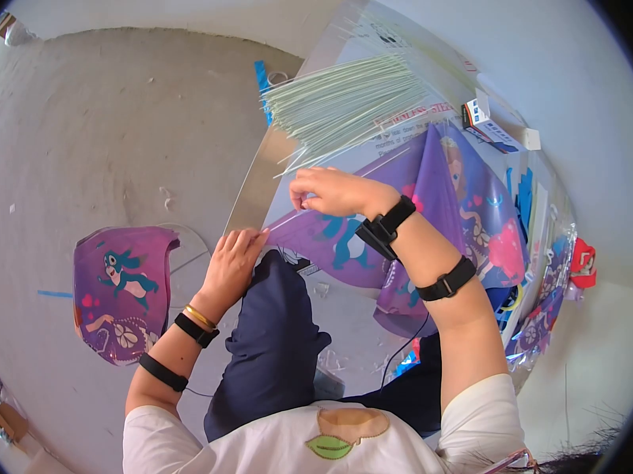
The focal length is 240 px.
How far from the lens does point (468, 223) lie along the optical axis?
0.548 metres

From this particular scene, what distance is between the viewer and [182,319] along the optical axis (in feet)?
1.030

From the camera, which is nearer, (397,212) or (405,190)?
(397,212)

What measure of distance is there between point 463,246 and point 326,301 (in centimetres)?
60.2

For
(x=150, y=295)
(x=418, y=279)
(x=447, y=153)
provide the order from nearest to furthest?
(x=418, y=279), (x=150, y=295), (x=447, y=153)

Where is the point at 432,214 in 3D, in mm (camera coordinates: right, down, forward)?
(251, -48, 481)

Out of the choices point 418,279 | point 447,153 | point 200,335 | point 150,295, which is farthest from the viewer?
point 447,153

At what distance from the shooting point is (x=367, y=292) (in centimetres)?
50.6

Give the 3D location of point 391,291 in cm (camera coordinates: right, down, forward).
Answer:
(15.9, 11.3, 48.7)

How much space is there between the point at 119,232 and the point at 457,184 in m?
0.798

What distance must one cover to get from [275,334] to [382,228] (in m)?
0.180

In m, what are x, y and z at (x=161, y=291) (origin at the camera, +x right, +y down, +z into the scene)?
(-0.321, 0.114, 0.425)

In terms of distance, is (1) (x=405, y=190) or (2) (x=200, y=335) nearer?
(2) (x=200, y=335)

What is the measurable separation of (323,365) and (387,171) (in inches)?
35.51

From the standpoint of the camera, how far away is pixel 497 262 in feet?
1.739

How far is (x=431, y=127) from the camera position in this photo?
1.600 ft

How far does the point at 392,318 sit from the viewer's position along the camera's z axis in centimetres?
50.8

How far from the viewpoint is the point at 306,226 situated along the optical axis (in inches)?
18.18

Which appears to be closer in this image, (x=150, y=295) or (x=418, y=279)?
(x=418, y=279)

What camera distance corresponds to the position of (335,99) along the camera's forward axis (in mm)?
439

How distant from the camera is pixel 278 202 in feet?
1.447

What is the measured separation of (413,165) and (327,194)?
0.285 meters

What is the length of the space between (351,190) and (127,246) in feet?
1.541
